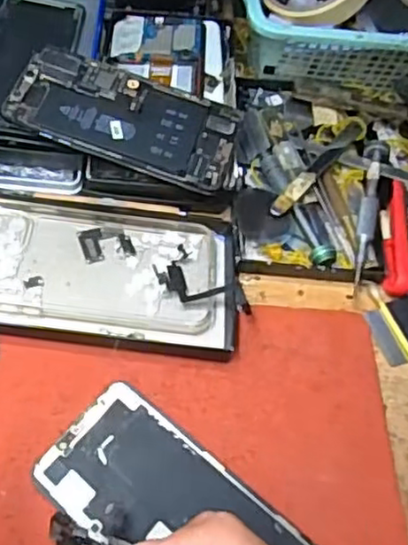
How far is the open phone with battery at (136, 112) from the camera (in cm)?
45.3
